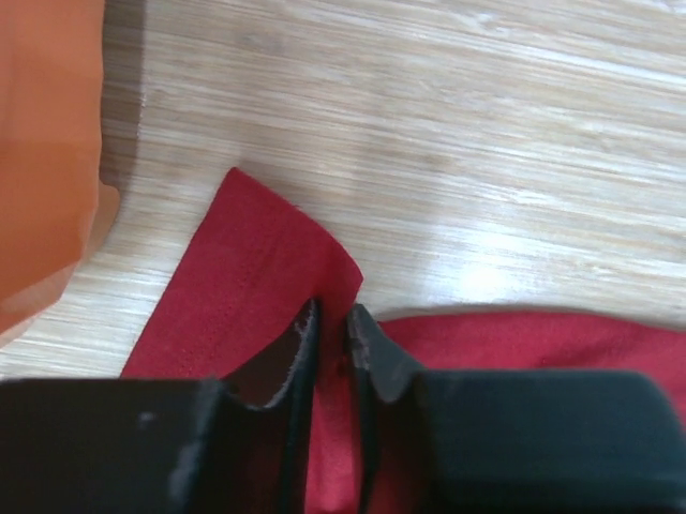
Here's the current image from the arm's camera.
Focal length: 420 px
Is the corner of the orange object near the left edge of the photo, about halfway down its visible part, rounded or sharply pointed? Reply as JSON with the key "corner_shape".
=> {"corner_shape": "rounded"}
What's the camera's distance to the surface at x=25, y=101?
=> 79 millimetres.
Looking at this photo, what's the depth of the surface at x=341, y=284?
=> 149 millimetres.
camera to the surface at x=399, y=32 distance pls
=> 132 millimetres.
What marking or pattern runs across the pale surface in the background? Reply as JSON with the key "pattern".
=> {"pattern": "streaky wood grain"}
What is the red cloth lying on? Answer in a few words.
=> a light wooden surface
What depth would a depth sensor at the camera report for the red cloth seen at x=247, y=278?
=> 147 millimetres.
